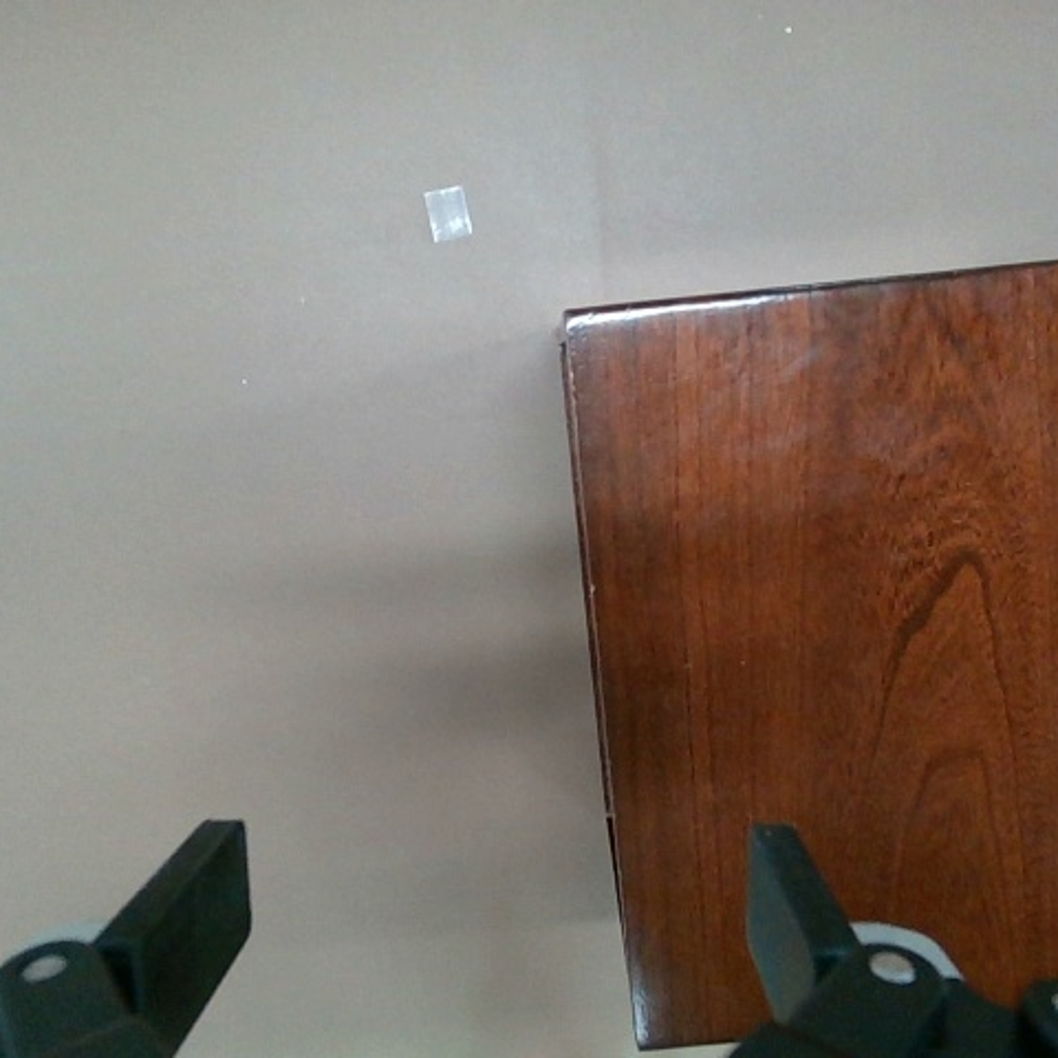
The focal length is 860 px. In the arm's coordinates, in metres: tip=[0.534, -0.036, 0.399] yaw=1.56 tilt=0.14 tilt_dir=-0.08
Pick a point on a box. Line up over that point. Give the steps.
Box: at (887, 638)
Going straight down, the gripper lands at: (531, 491)
Error right in the image ≈ 0.155 m
Error up in the image ≈ -0.029 m
Image right, in the arm's axes = (cos(yaw), sin(yaw)) = (cos(1.56), sin(1.56)) = (0.011, 1.000)
Image up, in the arm's axes = (-sin(yaw), cos(yaw)) = (-1.000, 0.011)
Move = error right × image right + error up × image up = 0.155 × (0.011, 1.000) + (-0.029) × (-1.000, 0.011) = (0.031, 0.155) m
Goal = tip + move = (0.534, -0.036) + (0.031, 0.155) = (0.565, 0.119) m
Distance to move = √(0.031² + 0.155²) = 0.158 m
Lined up before the move (within 0.02 m)? 0.158 ≥ 0.02, so no
